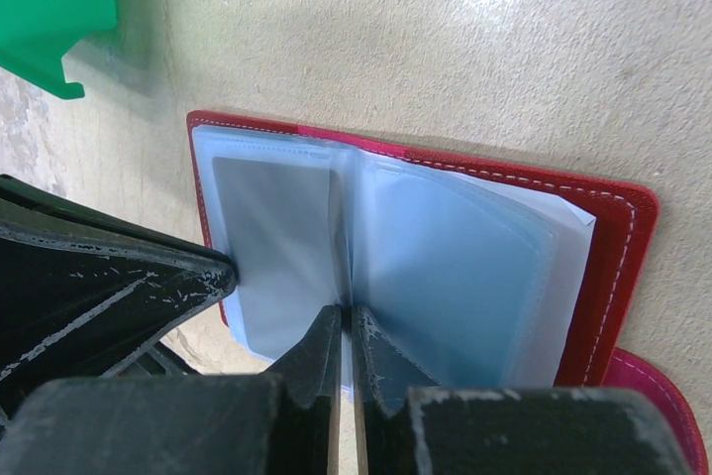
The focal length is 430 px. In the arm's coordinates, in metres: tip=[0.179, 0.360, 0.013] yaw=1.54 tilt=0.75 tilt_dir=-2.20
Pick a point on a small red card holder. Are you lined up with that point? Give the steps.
Small red card holder: pixel (622, 202)
Spot straight below the gripper: (364, 307)
Offset right in the image ≈ 0.070 m
Offset up in the image ≈ 0.055 m
Image right, in the arm's axes = (cos(yaw), sin(yaw)) = (cos(1.54), sin(1.54)) = (0.031, 1.000)
Image up, in the arm's axes = (-sin(yaw), cos(yaw)) = (-1.000, 0.031)
Move = offset right · image right + offset up · image up = 0.070 · (0.031, 1.000) + 0.055 · (-1.000, 0.031) = (-0.053, 0.072) m
New position = tip + move = (0.179, 0.360) + (-0.053, 0.072) = (0.126, 0.432) m
Distance to move = √((-0.053)² + 0.072²) = 0.089 m
Lined up (within 0.02 m)? 0.089 ≥ 0.02, so no
